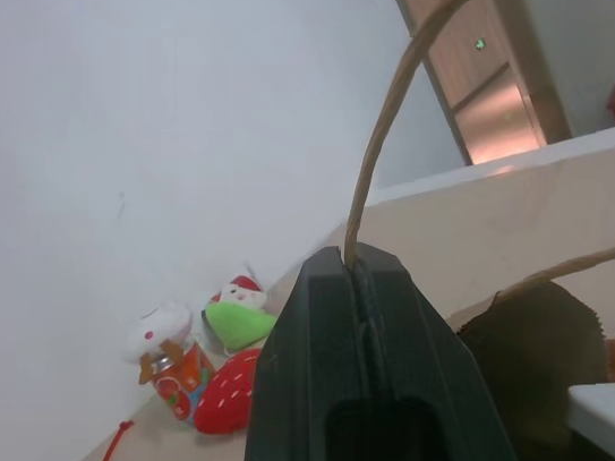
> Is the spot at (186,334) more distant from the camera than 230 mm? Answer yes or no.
yes
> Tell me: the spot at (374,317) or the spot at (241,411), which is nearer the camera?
the spot at (374,317)
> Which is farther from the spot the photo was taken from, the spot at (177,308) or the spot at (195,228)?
the spot at (195,228)
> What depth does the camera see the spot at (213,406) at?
405 mm
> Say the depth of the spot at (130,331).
448 mm
